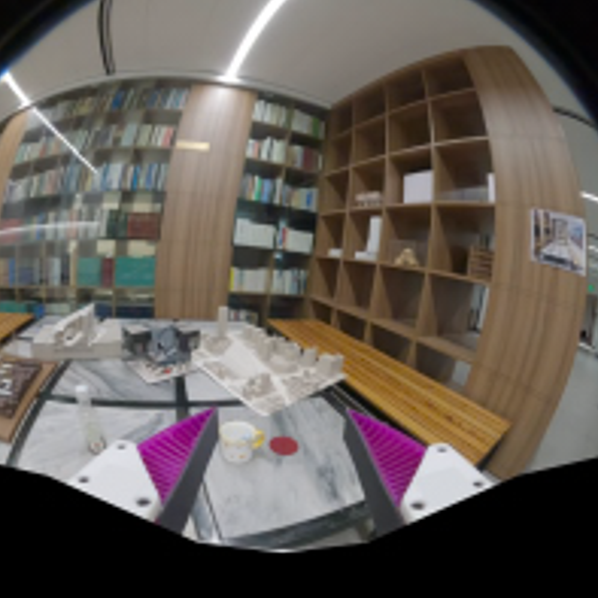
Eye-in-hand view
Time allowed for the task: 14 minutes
Ranking the grey marble-look tabletop at (271, 496) and the small white cup at (238, 438) by distance from the camera, which comes out farther? -> The small white cup.
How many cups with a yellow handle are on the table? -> One
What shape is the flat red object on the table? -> Round, like a disc
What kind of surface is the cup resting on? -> A grey and white marble-look tabletop
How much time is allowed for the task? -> 14 minutes
